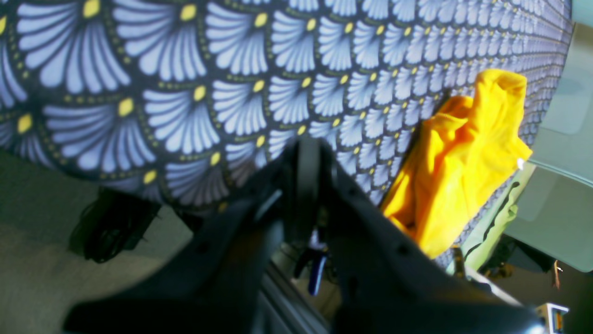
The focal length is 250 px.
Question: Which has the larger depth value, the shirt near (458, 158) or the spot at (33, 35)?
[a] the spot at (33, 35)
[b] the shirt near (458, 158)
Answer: b

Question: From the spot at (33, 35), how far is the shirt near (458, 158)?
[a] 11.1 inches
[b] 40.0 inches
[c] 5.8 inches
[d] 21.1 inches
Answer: a

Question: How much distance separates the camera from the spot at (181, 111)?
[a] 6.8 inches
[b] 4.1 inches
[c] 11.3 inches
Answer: b

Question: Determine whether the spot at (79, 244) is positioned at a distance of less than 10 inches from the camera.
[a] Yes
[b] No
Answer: b

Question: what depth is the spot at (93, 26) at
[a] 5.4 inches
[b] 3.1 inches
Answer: b

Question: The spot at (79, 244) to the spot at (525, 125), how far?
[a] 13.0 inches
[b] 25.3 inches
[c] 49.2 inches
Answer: c

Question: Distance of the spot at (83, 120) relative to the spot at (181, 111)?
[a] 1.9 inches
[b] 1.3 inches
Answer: b

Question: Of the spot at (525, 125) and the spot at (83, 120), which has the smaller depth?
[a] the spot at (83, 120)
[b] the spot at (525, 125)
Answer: a

